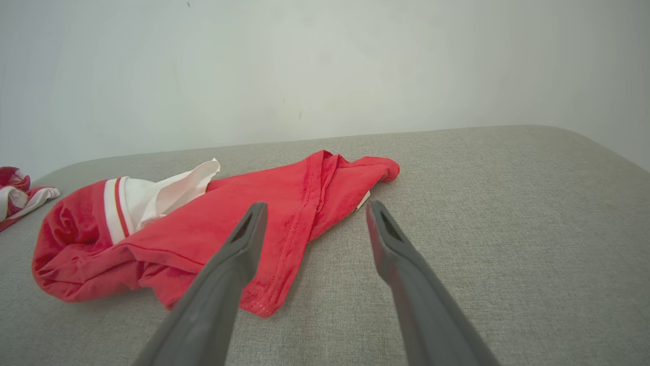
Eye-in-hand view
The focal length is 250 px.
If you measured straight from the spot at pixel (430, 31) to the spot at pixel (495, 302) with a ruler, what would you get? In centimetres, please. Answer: Close to 50.7 centimetres.
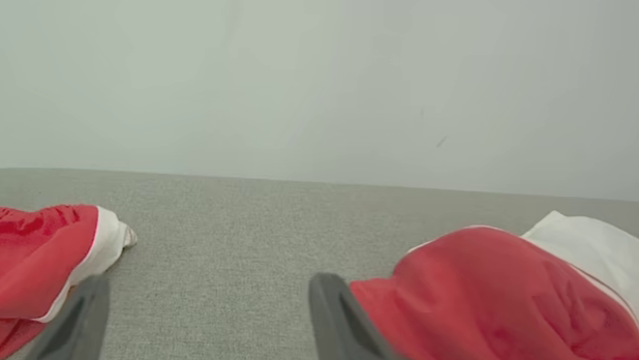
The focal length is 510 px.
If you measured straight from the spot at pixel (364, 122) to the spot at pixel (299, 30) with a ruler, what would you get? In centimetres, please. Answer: Close to 13.6 centimetres.
